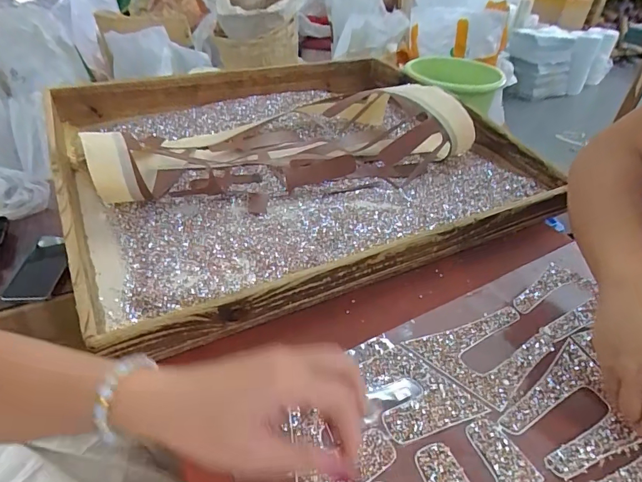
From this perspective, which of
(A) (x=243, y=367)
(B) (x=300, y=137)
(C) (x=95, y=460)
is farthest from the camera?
(B) (x=300, y=137)

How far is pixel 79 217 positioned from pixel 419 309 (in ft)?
1.54

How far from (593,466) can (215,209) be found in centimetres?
52.7

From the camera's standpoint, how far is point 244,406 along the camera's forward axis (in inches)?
10.09

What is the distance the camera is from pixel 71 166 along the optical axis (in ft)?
2.24

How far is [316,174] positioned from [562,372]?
0.43 meters

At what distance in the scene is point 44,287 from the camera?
27.44 inches

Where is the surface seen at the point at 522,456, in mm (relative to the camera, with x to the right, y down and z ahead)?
(177, 188, 368)

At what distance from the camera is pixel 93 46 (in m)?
2.15

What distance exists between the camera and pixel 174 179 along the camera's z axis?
694mm

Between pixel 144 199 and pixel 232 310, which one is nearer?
pixel 232 310

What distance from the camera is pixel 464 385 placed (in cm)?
42.3

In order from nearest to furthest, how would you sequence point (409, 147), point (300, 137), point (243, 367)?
1. point (243, 367)
2. point (409, 147)
3. point (300, 137)

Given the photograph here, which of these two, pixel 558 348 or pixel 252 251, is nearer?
pixel 558 348

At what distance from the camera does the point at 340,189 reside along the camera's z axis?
26.91 inches

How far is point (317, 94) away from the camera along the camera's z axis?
3.293 feet

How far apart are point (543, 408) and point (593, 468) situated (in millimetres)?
59

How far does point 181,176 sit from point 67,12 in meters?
2.07

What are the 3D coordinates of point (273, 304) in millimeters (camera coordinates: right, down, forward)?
(-52, 69, 462)

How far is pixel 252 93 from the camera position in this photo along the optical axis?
916mm

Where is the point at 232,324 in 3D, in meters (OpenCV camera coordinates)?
(-0.095, 0.089, 0.452)

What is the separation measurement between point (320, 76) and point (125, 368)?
84.3cm

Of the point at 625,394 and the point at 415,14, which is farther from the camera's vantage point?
the point at 415,14
